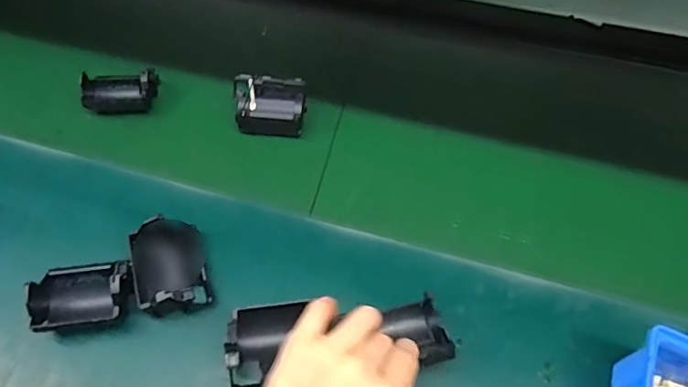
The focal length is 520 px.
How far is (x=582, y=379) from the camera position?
0.403 meters

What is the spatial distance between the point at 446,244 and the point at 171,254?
0.232 metres

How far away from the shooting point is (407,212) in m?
0.484

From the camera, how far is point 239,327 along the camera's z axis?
378 mm

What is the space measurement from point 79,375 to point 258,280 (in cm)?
14.6

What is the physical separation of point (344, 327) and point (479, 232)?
0.666 feet

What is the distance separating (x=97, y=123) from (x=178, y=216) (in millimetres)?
154

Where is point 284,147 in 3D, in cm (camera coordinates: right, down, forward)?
(-6.0, -4.5, 50.5)

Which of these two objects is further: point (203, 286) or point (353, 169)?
point (353, 169)

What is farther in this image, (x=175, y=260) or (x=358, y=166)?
(x=358, y=166)

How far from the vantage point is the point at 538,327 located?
0.419m

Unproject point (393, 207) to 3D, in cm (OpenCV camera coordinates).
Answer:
(4.3, 1.1, 48.5)

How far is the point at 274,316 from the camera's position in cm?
39.1

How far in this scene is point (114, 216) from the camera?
44.4 cm

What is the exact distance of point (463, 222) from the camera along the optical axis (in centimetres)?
49.0

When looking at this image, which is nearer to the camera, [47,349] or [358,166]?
[47,349]

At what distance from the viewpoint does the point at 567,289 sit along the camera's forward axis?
17.07 inches

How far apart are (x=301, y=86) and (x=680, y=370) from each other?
36.5cm

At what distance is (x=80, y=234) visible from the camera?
0.442 metres

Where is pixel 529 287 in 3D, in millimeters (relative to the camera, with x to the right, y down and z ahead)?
(141, 71, 433)

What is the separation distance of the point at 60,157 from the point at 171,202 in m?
0.105
